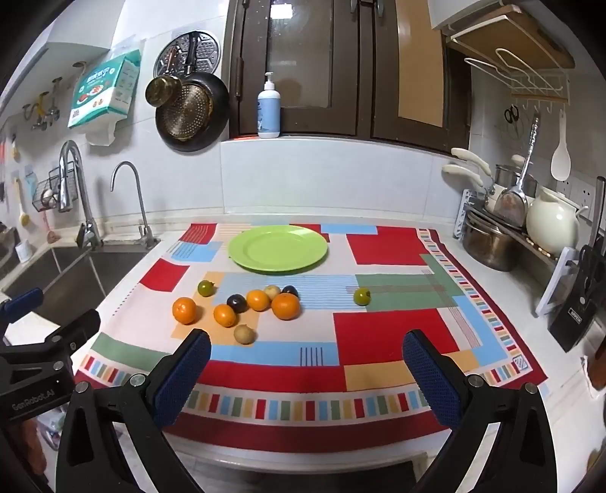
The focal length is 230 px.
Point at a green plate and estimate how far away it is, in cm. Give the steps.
Pixel: (266, 248)
Opposite edges: (228, 248), (327, 248)
Span in the image = 327 − 228 = 99 px
Real span ≈ 21.6 cm
Distance from the camera = focal length × real span / span in the image = 230 × 21.6 / 99 = 50.2 cm
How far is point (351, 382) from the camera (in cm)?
24.8
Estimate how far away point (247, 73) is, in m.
0.484
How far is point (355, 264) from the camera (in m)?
0.487
